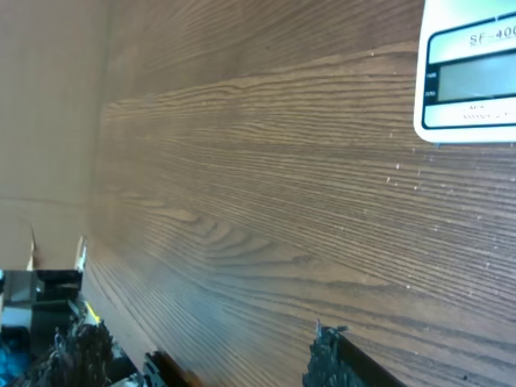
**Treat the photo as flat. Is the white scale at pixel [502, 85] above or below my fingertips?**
above

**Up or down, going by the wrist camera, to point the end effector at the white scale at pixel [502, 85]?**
up

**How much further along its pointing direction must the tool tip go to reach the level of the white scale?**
13.2 cm

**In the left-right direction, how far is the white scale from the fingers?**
right 14.9 cm

